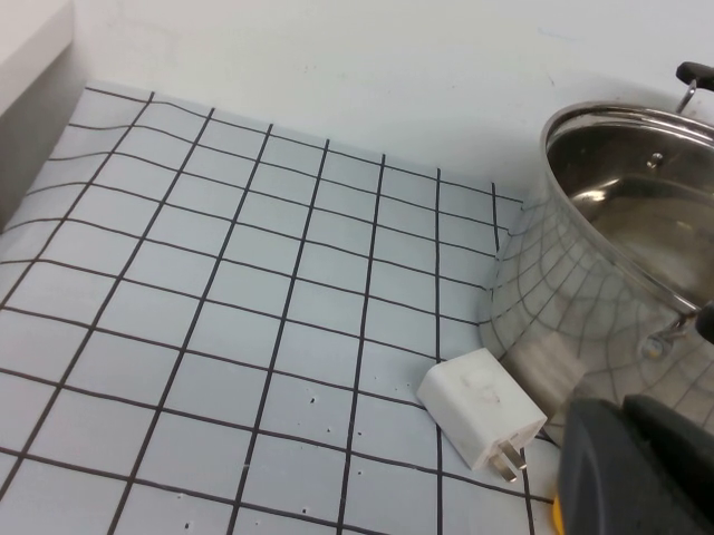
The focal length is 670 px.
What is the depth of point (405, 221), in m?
0.623
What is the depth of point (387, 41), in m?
0.602
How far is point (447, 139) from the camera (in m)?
0.671
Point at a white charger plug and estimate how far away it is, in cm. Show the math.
Pixel: (484, 412)
Edge pixels: (452, 442), (518, 385)
Size in pixels = √((518 − 452)² + (442 − 385)²) = 87 px
True size ≈ 5.8 cm
Depth = focal length × true size / size in pixels = 670 × 5.8 / 87 = 44.7 cm
